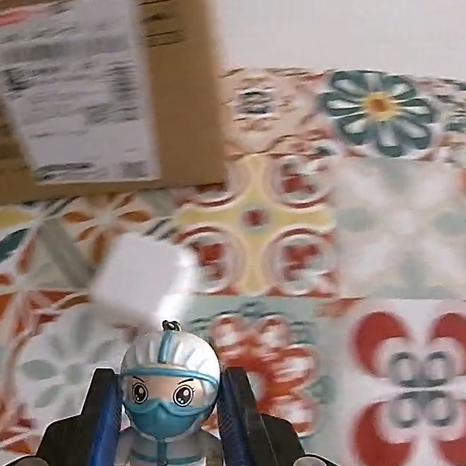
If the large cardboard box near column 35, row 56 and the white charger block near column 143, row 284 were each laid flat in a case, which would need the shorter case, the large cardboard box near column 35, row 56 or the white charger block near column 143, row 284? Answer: the white charger block
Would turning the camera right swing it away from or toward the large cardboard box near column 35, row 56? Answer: away from
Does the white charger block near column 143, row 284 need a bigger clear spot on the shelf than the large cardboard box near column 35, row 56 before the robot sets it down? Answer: no
